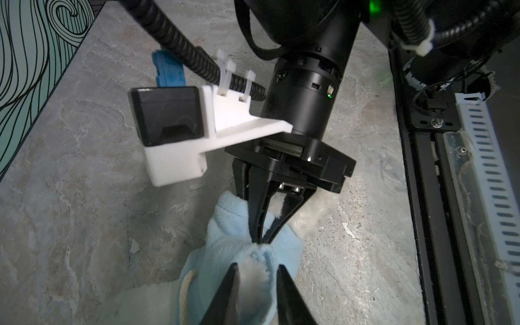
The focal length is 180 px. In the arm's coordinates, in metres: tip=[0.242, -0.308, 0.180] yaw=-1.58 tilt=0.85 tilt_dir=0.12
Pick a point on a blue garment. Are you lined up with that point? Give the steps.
Blue garment: at (286, 248)
Going straight down, the gripper lands at: (272, 254)
Error right in the picture ≈ 0.018 m
Error up in the picture ≈ 0.009 m
Picture right, in the arm's axes = (cos(yaw), sin(yaw)) = (cos(-1.58), sin(-1.58)) = (-0.009, -1.000)
Picture up, in the arm's axes = (-sin(yaw), cos(yaw)) = (1.000, -0.009)
Move = error right * picture right + error up * picture up = 0.018 * (-0.009, -1.000) + 0.009 * (1.000, -0.009) = (0.009, -0.018) m
New position = tip + move = (0.242, -0.308) + (0.009, -0.018) = (0.251, -0.326) m
Distance to move = sqrt(0.009^2 + (-0.018)^2) = 0.02012 m
Lined up (within 0.02 m)? 0.02012 >= 0.02, so no
